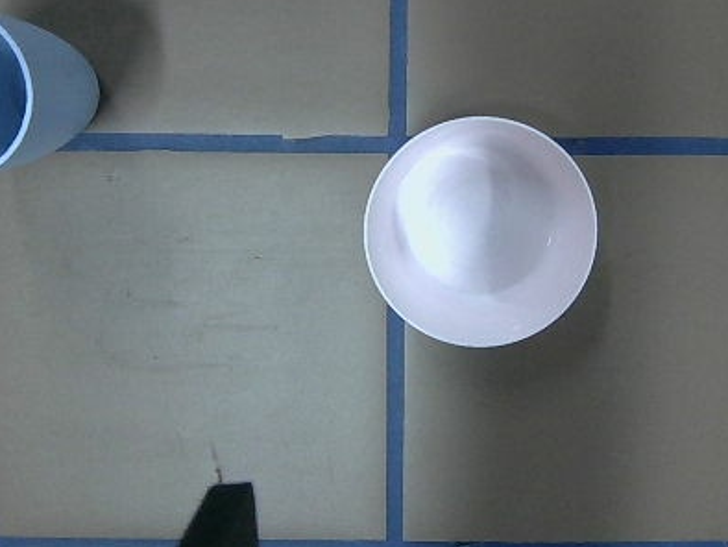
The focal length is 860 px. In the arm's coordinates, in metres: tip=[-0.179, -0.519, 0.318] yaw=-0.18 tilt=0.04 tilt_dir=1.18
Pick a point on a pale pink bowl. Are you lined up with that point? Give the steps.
Pale pink bowl: pixel (483, 231)
Spot straight below the gripper: (467, 250)
Error right in the picture: about 0.009 m
Error up in the picture: about 0.011 m
Picture right, in the arm's axes = (cos(yaw), sin(yaw)) = (cos(-0.18), sin(-0.18)) = (0.984, -0.179)
Picture up, in the arm's axes = (-sin(yaw), cos(yaw)) = (0.179, 0.984)
Move = error right * picture right + error up * picture up = 0.009 * (0.984, -0.179) + 0.011 * (0.179, 0.984) = (0.011, 0.009) m
Goal = tip + move = (-0.179, -0.519) + (0.011, 0.009) = (-0.168, -0.510) m
Distance to move = sqrt(0.011^2 + 0.009^2) = 0.014 m
Lined up (within 0.02 m)? 0.014 < 0.02, so yes
